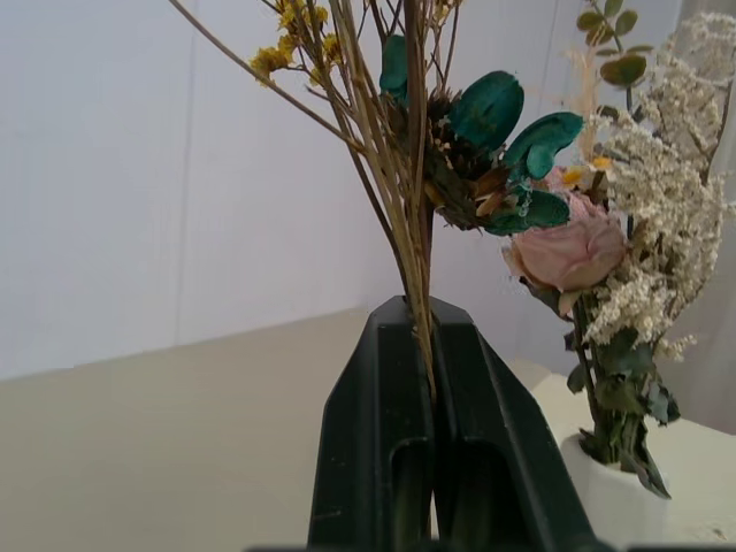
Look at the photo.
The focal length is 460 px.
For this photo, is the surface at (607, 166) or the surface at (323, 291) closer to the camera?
surface at (607, 166)
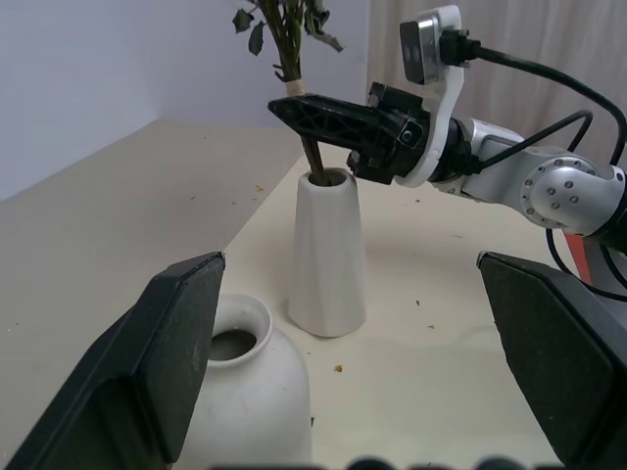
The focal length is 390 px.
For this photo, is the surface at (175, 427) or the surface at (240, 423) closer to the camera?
surface at (175, 427)
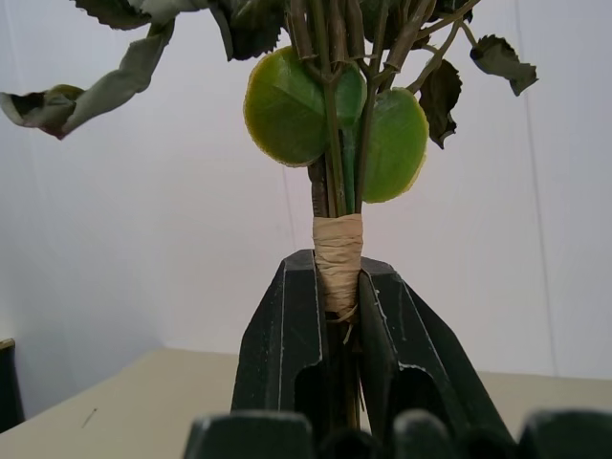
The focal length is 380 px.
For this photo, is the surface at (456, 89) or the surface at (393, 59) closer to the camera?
surface at (393, 59)
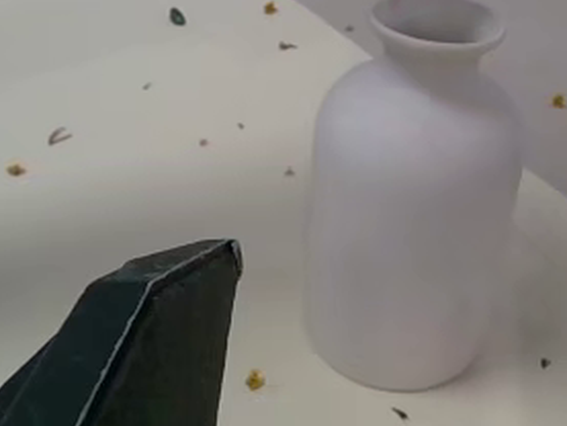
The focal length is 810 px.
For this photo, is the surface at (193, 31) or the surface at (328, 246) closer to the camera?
surface at (328, 246)
